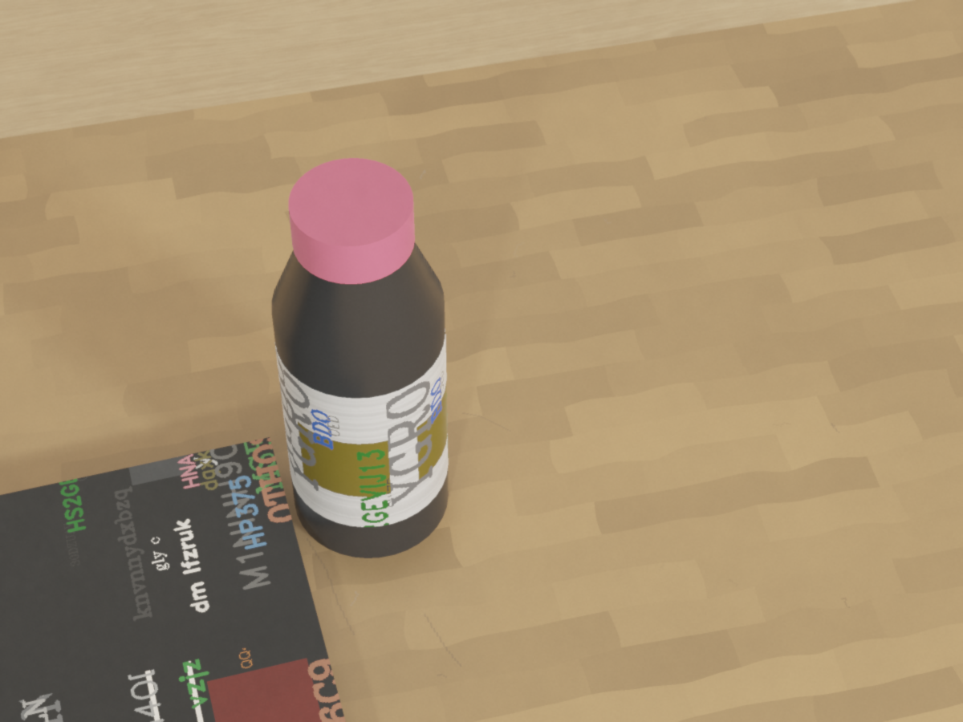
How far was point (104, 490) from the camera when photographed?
0.548m

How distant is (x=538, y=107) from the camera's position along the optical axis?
26.20 inches

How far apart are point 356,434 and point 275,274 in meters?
0.126

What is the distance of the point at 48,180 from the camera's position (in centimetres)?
64.2

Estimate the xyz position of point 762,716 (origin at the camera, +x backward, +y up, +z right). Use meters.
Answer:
(-0.513, -0.093, 0.074)

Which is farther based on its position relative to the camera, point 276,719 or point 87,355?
point 87,355

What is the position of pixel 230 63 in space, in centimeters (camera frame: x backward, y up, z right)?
(-185.1, 28.1, -23.7)

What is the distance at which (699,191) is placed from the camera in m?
0.639

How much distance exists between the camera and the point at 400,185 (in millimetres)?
473

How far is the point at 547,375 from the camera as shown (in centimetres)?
58.8

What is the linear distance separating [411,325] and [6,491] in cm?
14.8

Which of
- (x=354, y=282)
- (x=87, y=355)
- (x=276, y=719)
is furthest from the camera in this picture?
(x=87, y=355)

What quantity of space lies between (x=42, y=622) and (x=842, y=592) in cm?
21.6

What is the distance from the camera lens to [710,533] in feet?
1.806

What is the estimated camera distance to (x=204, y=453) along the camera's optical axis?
1.824 ft

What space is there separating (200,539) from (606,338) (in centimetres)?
14.2

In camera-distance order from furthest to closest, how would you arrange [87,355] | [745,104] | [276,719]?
[745,104]
[87,355]
[276,719]

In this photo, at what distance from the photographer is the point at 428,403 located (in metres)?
0.508

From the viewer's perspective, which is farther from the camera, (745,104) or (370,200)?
(745,104)

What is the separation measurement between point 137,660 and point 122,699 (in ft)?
0.039

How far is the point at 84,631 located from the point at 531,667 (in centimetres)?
11.9

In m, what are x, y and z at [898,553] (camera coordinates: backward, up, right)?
(-0.546, -0.054, 0.116)
